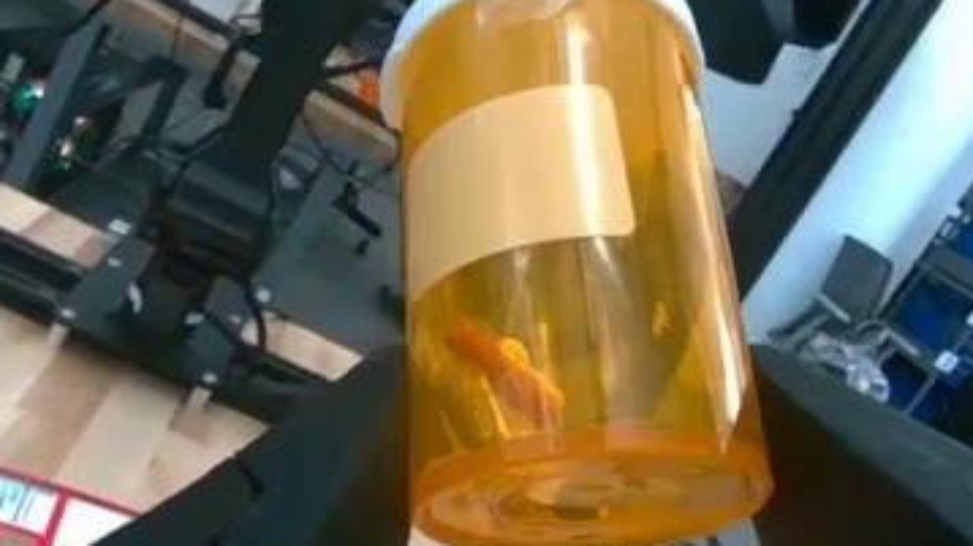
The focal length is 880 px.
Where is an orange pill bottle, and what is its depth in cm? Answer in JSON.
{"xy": [566, 253], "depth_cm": 9.3}
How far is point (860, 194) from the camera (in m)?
4.181
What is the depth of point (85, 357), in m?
0.620
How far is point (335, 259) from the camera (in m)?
3.466
